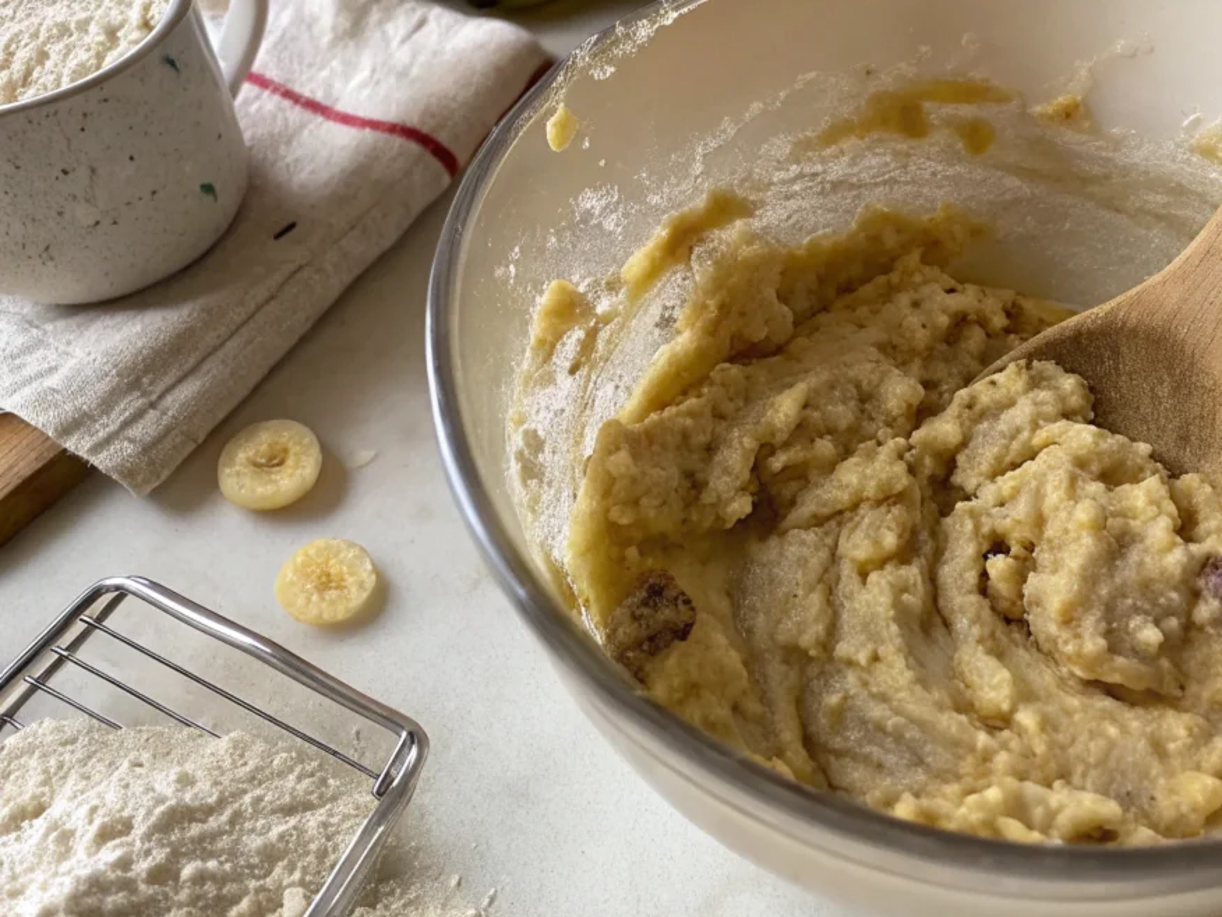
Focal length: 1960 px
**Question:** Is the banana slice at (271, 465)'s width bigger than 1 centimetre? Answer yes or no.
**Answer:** yes

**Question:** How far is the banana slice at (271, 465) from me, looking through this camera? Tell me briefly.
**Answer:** About 51.6 centimetres.

